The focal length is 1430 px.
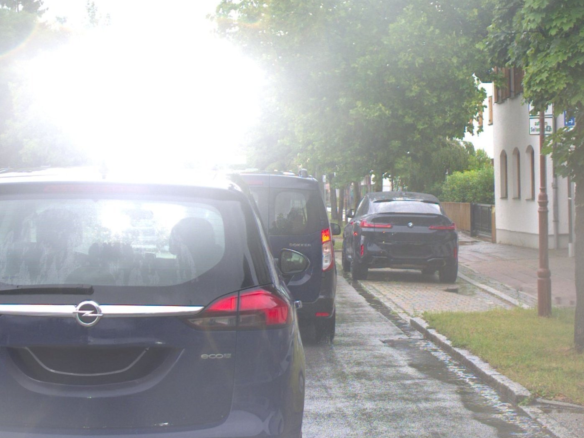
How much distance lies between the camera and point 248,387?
5.78m

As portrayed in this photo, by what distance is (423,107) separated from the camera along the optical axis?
37677 millimetres

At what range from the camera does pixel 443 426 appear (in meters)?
9.70

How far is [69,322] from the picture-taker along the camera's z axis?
18.8 ft

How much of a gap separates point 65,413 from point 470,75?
31.9 metres

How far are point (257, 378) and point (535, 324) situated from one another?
35.3 feet

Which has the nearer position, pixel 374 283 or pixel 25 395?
pixel 25 395

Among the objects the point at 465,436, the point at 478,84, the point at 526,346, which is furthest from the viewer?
the point at 478,84

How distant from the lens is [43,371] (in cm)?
569

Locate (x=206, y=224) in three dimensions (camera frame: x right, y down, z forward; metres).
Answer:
(-0.34, 0.02, 5.70)

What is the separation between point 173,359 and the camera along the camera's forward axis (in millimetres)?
5715

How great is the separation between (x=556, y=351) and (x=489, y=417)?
117 inches

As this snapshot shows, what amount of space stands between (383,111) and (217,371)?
30767mm

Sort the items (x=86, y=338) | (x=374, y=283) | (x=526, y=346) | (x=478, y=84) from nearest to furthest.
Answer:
(x=86, y=338) → (x=526, y=346) → (x=374, y=283) → (x=478, y=84)

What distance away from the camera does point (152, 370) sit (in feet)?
18.6

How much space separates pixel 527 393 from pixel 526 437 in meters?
1.44

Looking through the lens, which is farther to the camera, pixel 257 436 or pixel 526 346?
pixel 526 346

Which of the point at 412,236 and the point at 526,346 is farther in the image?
the point at 412,236

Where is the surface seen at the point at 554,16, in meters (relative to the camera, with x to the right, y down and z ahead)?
(2.07, -1.58, 11.31)

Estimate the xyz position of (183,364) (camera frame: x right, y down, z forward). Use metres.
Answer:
(-0.43, 0.58, 5.75)

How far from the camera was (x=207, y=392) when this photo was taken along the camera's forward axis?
578 cm

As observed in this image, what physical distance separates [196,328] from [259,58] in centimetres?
3360

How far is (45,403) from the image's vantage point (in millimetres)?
5682
